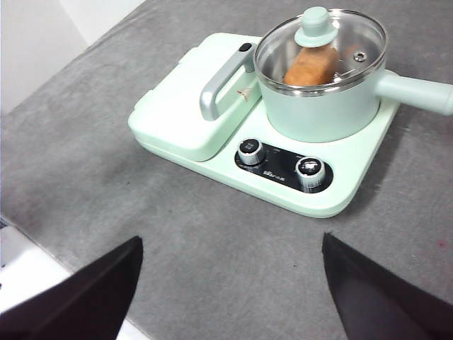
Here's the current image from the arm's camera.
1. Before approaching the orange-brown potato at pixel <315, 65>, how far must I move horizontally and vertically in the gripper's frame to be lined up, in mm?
right by 99 mm and up by 49 mm
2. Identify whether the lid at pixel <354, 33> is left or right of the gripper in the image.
right
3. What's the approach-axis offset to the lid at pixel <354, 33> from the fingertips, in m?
0.332 m
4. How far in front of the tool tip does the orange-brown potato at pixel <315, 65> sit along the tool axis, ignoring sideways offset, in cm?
29.7 cm
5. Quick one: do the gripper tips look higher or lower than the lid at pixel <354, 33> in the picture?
lower
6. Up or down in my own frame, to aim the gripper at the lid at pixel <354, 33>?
up
